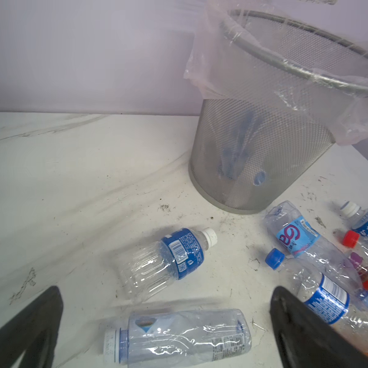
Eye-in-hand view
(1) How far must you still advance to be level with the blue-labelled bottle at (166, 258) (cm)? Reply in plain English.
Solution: Looks like 17.1 cm.
